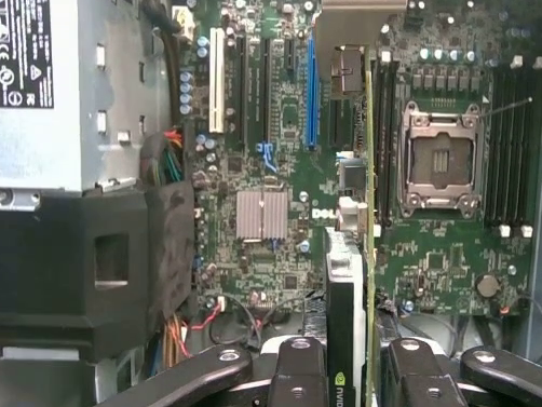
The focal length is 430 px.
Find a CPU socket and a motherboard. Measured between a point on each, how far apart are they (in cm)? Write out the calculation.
CPU socket: at (439, 176), depth ≈ 38.0 cm
Motherboard: at (276, 147), depth ≈ 37.5 cm
Difference across the image ≈ 14.7 cm
Depth difference = 38.0 − 37.5 = 0.5 cm
Total distance = √(difference across the image² + depth difference²) = √(14.7² + 0.5²) = 14.7 cm
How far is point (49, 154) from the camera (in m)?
0.226
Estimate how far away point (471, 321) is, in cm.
41.1
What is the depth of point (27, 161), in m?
0.226
